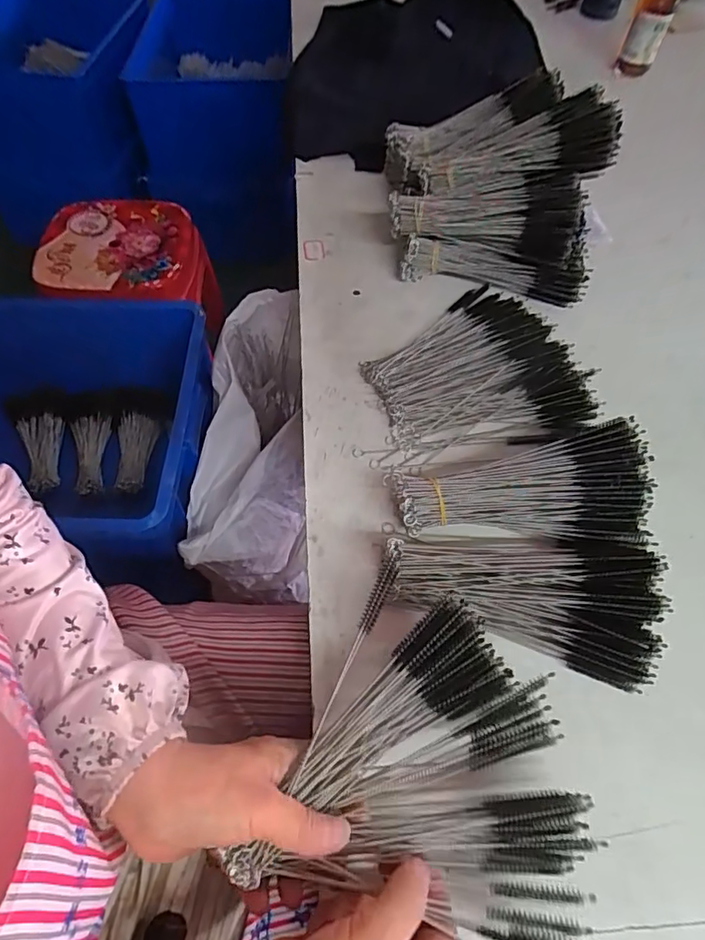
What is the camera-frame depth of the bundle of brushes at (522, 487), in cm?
42.4
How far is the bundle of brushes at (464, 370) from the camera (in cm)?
53.1
